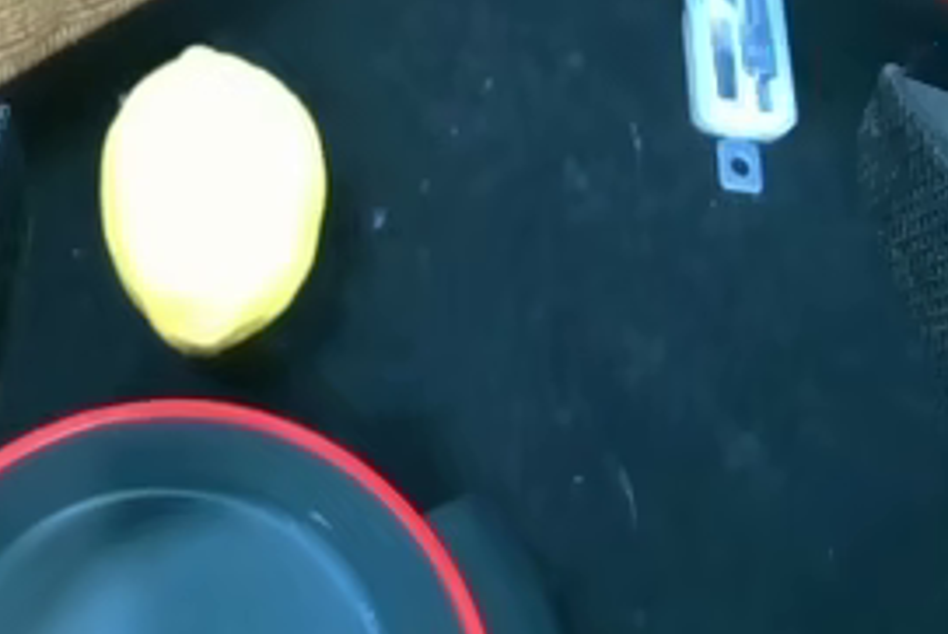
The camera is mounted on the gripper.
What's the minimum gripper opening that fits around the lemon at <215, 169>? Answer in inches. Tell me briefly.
The lemon at <215, 169> has a width of 2.4 in.
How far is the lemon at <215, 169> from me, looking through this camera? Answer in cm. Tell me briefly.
The lemon at <215, 169> appears at a camera distance of 30.7 cm.
